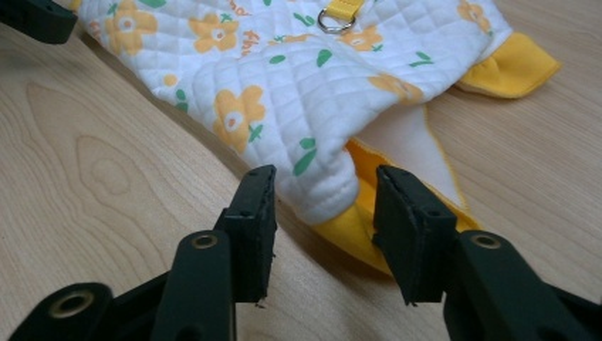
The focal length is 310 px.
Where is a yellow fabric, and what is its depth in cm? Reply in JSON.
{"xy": [518, 67], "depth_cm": 17.4}
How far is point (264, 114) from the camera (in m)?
0.12
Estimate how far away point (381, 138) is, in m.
0.14
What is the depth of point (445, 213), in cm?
6.9
